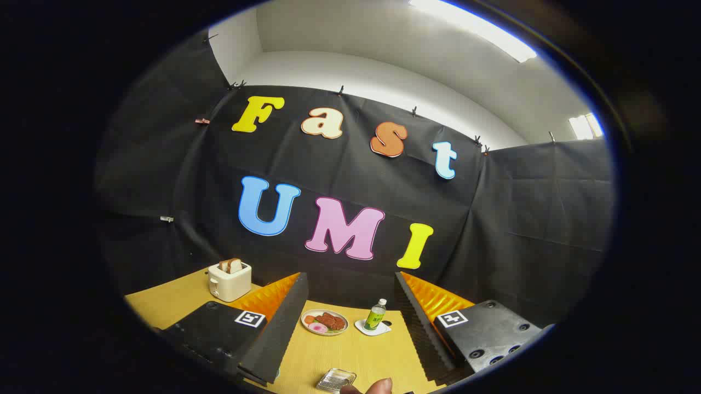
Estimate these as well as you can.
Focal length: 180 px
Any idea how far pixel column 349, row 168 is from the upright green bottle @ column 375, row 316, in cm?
approx 75.4 cm

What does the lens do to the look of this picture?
It gives a curved fisheye view with black around the edges.

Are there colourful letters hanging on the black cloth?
Yes, there are

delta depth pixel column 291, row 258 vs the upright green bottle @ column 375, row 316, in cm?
Roughly 22.8 cm.

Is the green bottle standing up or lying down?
Standing upright

